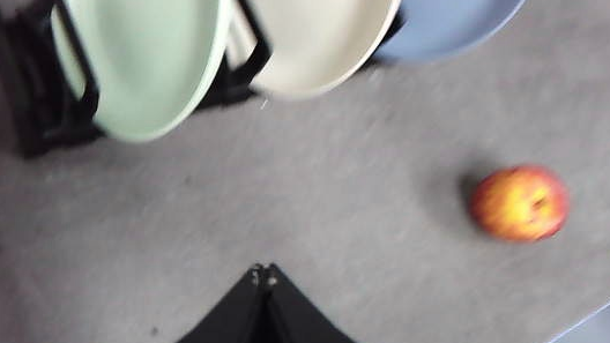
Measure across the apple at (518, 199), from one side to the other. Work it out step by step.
True span ≈ 6.7 cm
Opposite edges: (518, 166), (518, 241)
Span in the image = 241 - 166 = 75 px
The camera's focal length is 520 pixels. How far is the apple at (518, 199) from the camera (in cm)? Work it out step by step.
Depth = focal length * true span / span in the image = 520 * 6.7 / 75 = 46.5 cm
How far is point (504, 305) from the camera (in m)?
0.485
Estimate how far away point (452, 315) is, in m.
0.465
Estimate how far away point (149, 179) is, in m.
0.423
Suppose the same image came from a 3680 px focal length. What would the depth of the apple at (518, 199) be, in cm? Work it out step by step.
Depth = focal length * true span / span in the image = 3680 * 6.7 / 75 = 328.7 cm
